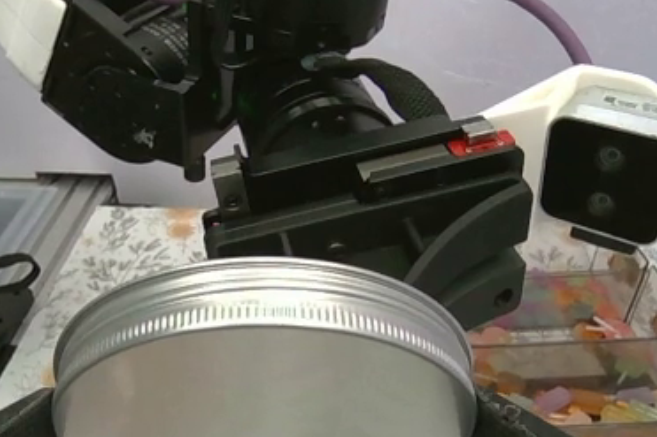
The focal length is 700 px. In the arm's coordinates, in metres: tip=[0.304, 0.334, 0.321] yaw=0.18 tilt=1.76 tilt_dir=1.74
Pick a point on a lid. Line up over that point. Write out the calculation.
Lid: at (254, 384)
Where the gripper would land: below the image
Offset right in the image ≈ -0.001 m
Offset up in the image ≈ -0.020 m (measured in the arm's xy plane; from this camera angle, the point appears above the landing spot)
Image right, in the arm's axes = (cos(yaw), sin(yaw)) = (cos(0.18), sin(0.18)) = (0.984, 0.179)
Image up, in the arm's axes = (-sin(yaw), cos(yaw)) = (-0.179, 0.984)
Move = offset right · image right + offset up · image up = -0.001 · (0.984, 0.179) + (-0.020) · (-0.179, 0.984) = (0.003, -0.020) m
Goal = tip + move = (0.304, 0.334) + (0.003, -0.020) = (0.307, 0.314) m
Distance to move = √(0.003² + (-0.020)²) = 0.02022 m
Already lined up (within 0.02 m)? 0.02022 ≥ 0.02, so no
